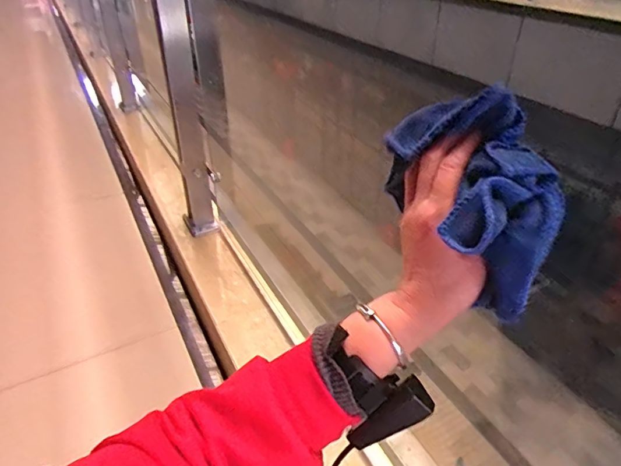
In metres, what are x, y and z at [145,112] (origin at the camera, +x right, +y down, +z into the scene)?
(-0.768, -0.562, 2.088)

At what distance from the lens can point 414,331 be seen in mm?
332

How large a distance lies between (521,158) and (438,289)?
0.106 meters

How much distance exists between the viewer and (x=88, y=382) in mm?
1081

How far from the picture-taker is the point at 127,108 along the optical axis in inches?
79.86

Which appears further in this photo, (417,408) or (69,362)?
(69,362)

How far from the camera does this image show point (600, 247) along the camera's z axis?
47.7cm

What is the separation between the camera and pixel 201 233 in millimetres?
1253

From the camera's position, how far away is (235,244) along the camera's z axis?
124.7 cm

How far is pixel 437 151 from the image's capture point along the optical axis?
0.342 meters

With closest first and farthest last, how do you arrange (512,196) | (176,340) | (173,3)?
(512,196)
(173,3)
(176,340)

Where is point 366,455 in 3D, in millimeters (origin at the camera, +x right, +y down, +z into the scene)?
(92, 370, 746)

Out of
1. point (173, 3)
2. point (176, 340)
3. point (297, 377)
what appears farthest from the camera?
point (176, 340)

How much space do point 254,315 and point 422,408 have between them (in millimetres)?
703

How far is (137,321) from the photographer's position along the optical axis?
3.738ft

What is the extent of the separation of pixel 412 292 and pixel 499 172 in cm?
10.4

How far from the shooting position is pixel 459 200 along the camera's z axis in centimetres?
30.6

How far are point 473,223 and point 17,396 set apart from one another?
110.5cm

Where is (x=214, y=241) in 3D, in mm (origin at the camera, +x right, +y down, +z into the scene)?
(-268, 24, 1253)

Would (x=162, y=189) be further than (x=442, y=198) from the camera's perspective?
Yes

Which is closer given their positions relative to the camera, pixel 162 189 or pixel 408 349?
pixel 408 349

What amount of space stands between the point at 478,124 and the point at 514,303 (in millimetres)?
132

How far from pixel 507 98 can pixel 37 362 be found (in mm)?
1133
